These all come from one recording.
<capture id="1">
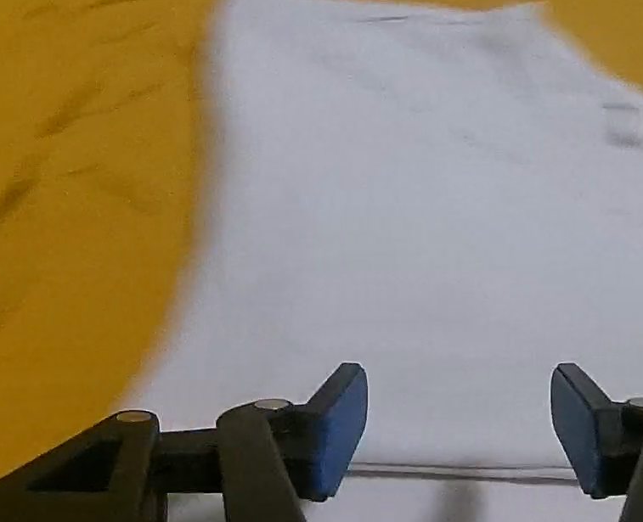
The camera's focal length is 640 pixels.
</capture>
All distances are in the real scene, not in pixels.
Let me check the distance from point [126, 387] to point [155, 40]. around 5.8 in
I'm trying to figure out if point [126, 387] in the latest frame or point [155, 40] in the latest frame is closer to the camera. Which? point [126, 387] in the latest frame
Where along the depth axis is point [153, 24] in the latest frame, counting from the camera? around 10.1 in
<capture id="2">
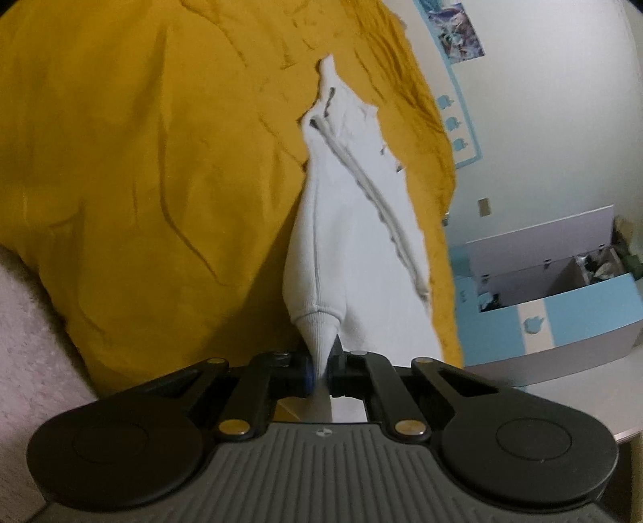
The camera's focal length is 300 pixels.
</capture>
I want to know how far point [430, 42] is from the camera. around 59.6 in
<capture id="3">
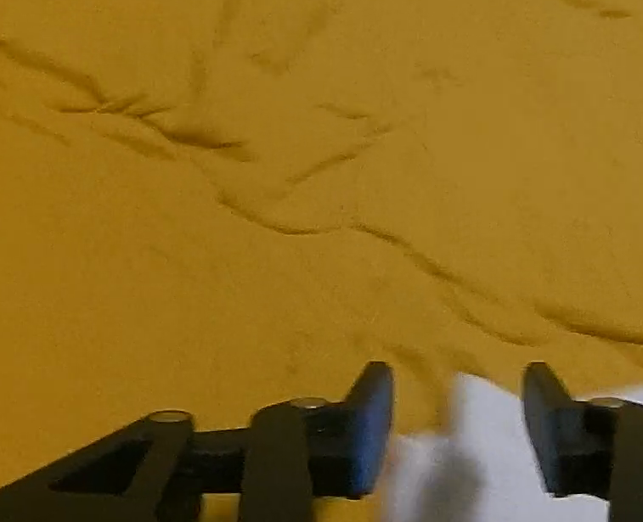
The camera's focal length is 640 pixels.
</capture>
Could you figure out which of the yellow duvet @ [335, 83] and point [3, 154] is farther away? the yellow duvet @ [335, 83]
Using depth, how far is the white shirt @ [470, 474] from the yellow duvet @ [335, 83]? around 7.0 in
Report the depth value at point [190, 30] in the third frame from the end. around 10.4 in
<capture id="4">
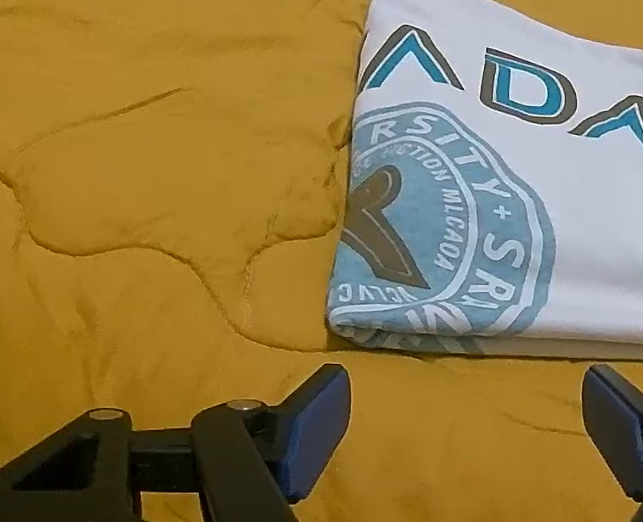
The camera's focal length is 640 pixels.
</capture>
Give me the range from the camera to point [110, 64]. around 16.6 in
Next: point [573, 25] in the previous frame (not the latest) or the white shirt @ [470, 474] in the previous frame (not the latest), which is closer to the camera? the white shirt @ [470, 474] in the previous frame (not the latest)
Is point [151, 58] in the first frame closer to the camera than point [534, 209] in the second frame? yes
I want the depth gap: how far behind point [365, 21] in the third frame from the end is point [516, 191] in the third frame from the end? around 33.8 in
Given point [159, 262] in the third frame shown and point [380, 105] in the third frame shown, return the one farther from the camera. point [380, 105] in the third frame shown
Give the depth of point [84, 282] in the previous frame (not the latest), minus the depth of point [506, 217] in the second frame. -79.3 in
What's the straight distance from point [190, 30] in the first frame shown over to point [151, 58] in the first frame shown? around 1.1 in
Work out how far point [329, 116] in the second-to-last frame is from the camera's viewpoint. around 10.6 in
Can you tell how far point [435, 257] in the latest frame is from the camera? around 10.6 in
